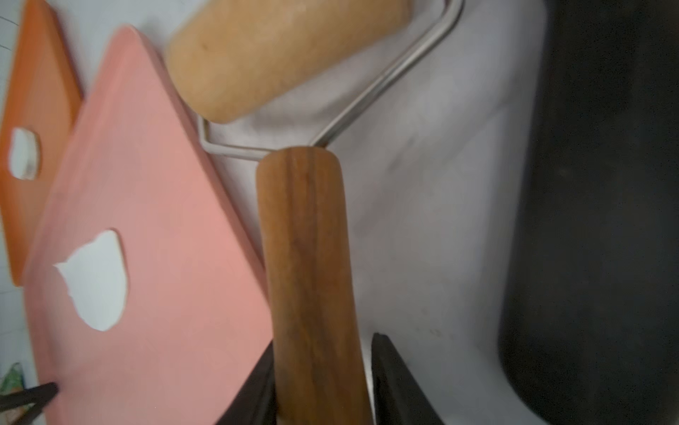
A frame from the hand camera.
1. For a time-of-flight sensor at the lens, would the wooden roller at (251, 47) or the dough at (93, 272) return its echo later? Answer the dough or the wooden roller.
The dough.
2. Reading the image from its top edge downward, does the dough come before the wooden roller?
No.
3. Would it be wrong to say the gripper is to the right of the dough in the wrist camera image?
No.
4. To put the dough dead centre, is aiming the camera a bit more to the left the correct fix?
Yes.
